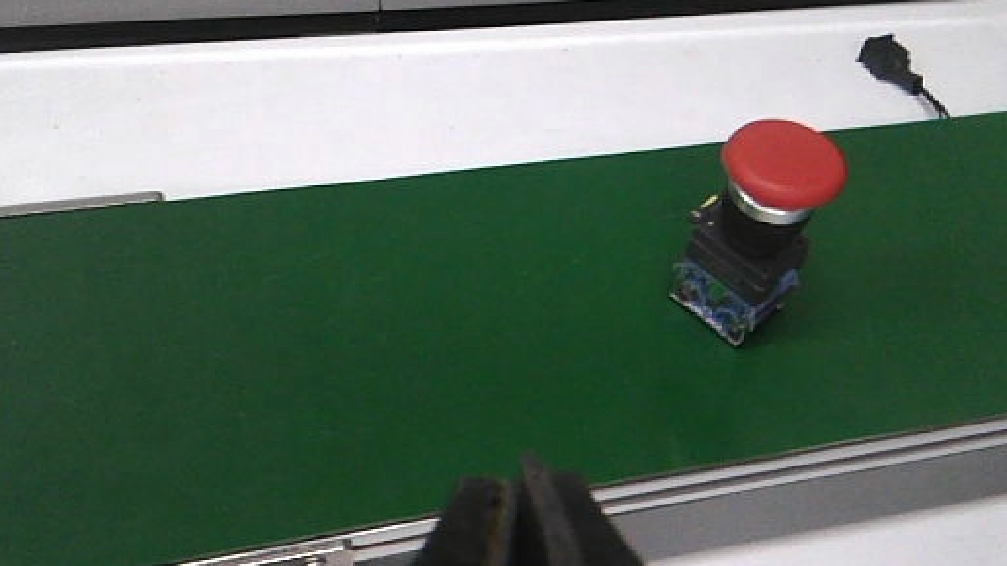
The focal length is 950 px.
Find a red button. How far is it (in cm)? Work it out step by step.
Position in the image: (777, 159)
Opposite edges: (725, 164), (844, 164)
Span in the image = 844 - 725 = 119 px
Physical span ≈ 3.6 cm
Depth = focal length · physical span / span in the image = 950 · 3.6 / 119 = 28.7 cm
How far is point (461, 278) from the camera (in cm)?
35.8
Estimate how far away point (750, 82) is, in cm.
54.7
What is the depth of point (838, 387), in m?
0.340
